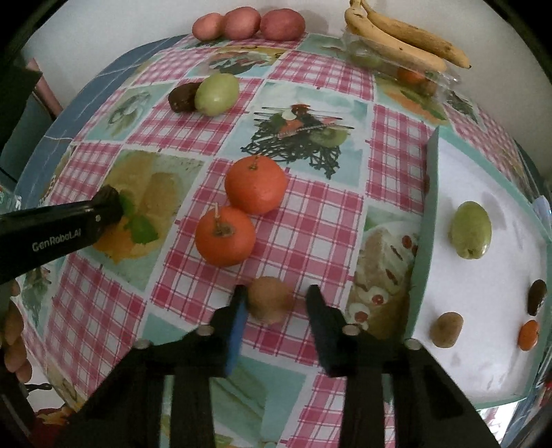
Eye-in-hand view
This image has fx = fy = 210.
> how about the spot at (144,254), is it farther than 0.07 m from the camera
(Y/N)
Y
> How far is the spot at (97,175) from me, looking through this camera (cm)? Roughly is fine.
17
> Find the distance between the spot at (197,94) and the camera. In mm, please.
155
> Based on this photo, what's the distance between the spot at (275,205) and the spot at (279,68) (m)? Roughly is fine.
0.21
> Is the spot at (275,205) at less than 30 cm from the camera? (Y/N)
Y
